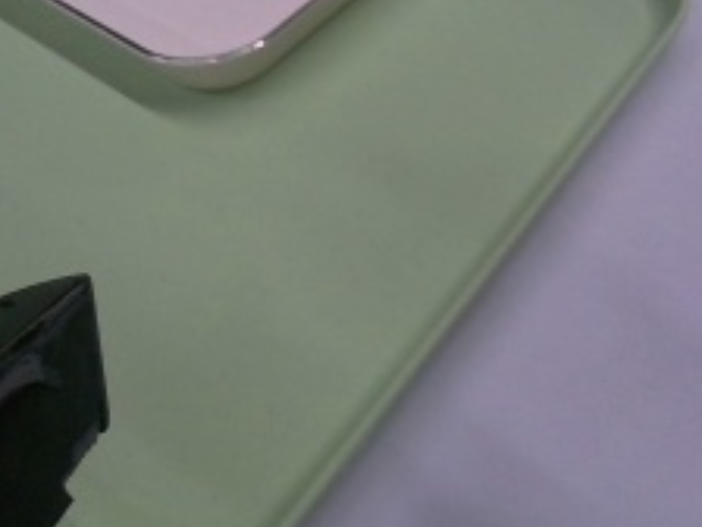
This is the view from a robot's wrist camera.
the point at column 333, row 265 z-depth: 19.2cm.
the point at column 443, row 274 depth (from camera): 18.8cm.
the point at column 104, row 196 depth from viewpoint: 21.3cm.
estimated depth of the point at column 468, row 421: 16.7cm.
depth to the point at column 531, row 239: 19.0cm.
